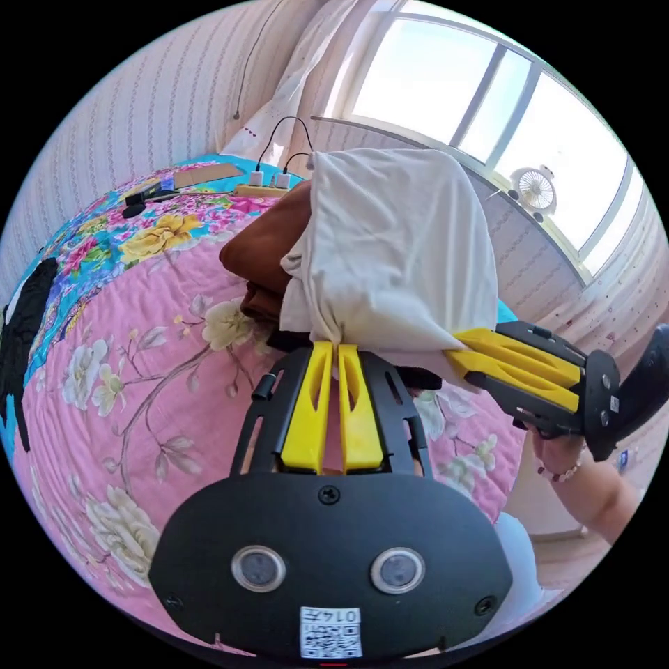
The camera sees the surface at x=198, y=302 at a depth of 26.9 cm.
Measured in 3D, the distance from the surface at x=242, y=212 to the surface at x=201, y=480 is 62.9 cm.
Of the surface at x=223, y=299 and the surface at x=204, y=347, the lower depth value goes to the surface at x=204, y=347.
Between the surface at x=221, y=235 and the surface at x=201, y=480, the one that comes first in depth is the surface at x=201, y=480.
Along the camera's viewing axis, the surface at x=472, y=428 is 28.0 cm out.
